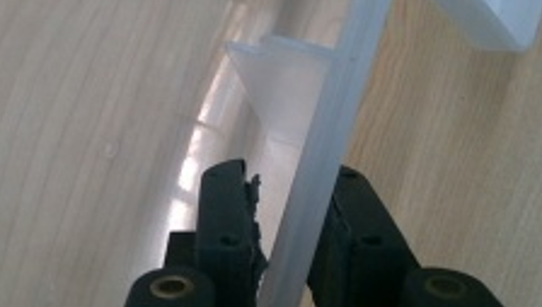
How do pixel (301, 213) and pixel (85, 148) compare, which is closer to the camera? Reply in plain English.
Pixel (301, 213) is nearer the lens.

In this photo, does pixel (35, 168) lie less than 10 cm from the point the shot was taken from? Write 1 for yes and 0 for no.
0

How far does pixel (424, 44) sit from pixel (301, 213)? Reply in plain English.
roughly 12.1 cm

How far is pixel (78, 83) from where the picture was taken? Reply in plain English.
Somewhere near 20.5 cm.

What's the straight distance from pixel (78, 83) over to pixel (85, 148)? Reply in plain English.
Around 2.7 cm, point to point.

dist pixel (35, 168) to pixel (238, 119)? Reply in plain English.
I'd say 8.5 cm.

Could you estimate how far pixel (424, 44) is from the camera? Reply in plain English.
That's 18.6 cm.

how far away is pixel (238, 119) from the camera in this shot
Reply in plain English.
Estimated at 19.7 cm.

